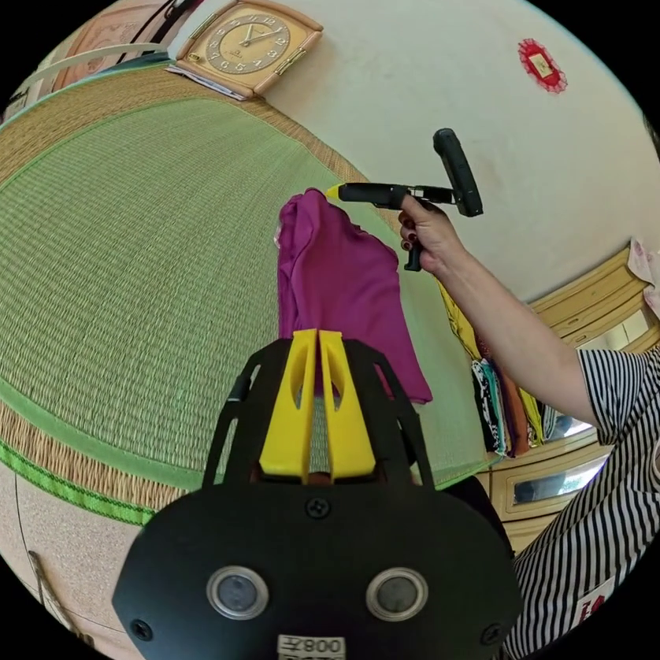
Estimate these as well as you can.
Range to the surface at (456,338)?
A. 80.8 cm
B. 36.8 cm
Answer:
A.
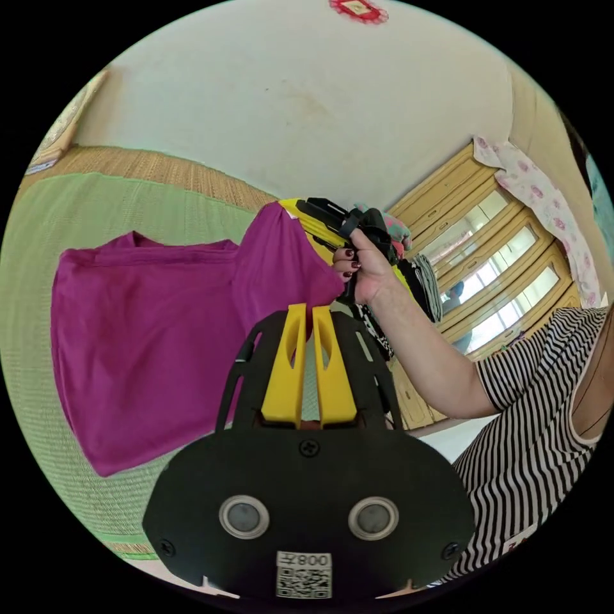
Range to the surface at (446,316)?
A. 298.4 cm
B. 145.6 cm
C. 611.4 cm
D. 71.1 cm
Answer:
B.
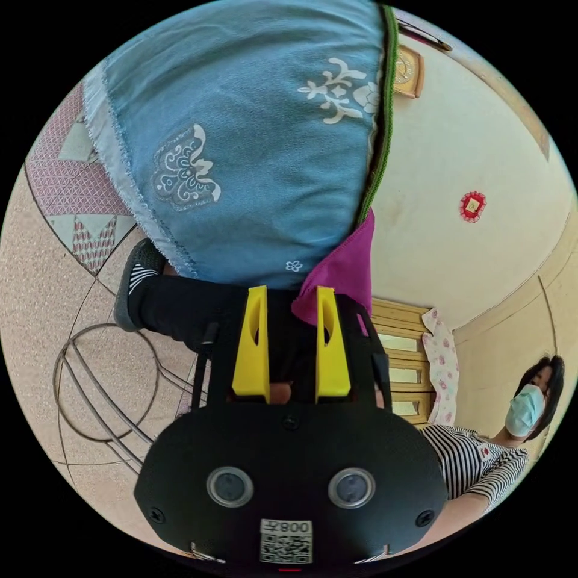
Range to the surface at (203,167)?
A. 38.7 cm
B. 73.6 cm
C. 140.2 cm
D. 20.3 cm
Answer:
D.
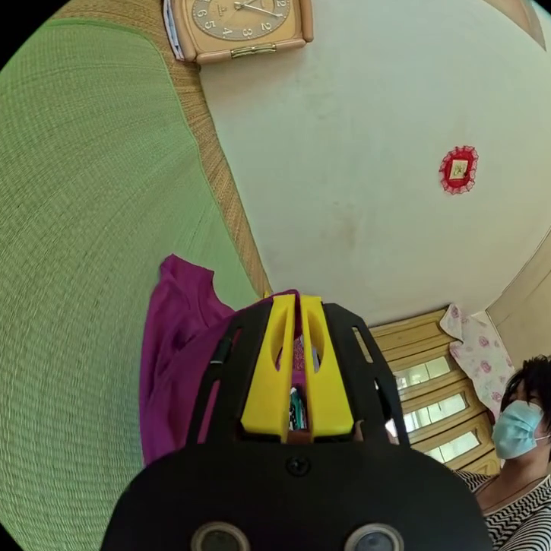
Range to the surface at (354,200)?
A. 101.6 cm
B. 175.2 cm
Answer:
A.
